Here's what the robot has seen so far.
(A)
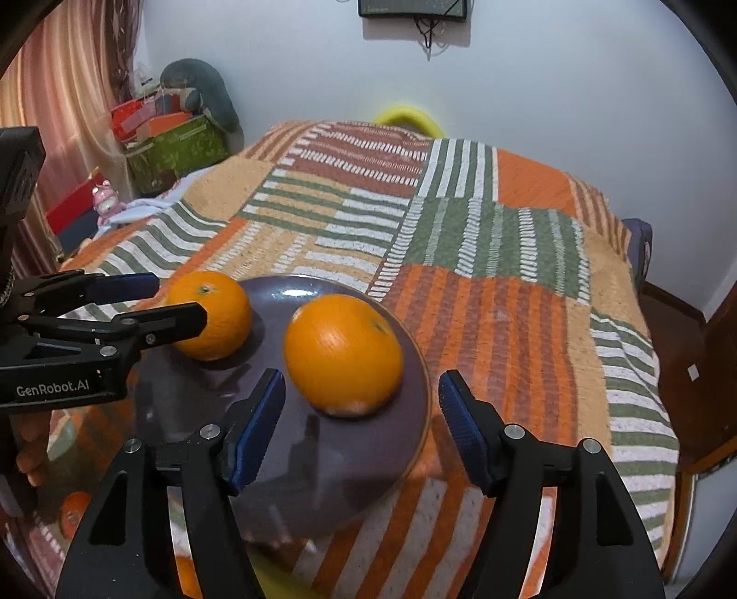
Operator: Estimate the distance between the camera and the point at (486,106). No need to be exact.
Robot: 81 centimetres.
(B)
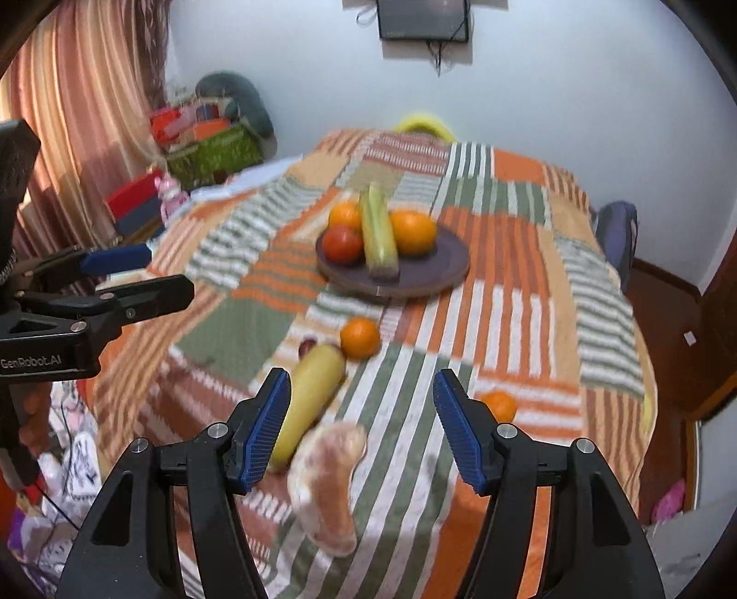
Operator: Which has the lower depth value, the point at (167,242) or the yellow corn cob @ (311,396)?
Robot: The yellow corn cob @ (311,396).
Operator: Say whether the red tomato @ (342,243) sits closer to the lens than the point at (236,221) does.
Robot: Yes.
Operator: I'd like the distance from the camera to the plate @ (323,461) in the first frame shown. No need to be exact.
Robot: 14 centimetres.
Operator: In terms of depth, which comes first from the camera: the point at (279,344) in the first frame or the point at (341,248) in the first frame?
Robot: The point at (279,344) in the first frame.
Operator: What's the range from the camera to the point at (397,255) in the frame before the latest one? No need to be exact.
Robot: 27 centimetres.
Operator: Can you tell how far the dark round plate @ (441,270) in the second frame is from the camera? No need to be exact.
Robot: 32 centimetres.
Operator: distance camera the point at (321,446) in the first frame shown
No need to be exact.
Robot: 15 centimetres.
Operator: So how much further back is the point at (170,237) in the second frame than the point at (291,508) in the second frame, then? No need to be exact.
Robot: 24 centimetres.
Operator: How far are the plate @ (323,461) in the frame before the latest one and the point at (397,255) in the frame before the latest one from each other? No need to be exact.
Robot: 20 centimetres.
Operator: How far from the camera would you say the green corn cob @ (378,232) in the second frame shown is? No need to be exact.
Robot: 29 centimetres.
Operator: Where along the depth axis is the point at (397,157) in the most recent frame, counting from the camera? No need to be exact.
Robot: 55 centimetres.
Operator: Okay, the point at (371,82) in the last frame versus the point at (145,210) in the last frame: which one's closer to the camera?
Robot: The point at (145,210) in the last frame.
